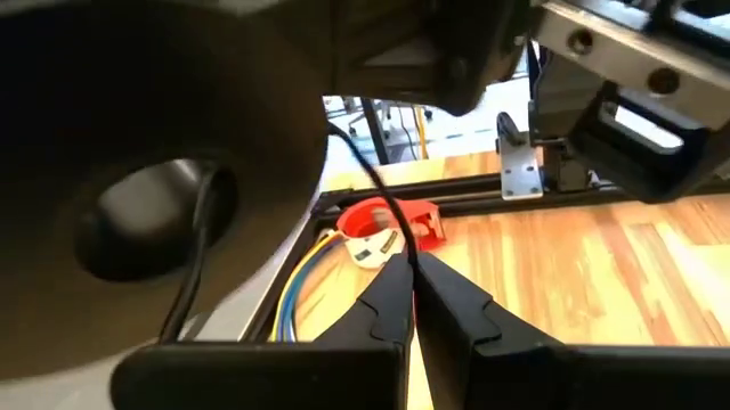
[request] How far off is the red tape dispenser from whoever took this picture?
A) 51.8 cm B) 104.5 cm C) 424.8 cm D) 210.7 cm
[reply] A) 51.8 cm
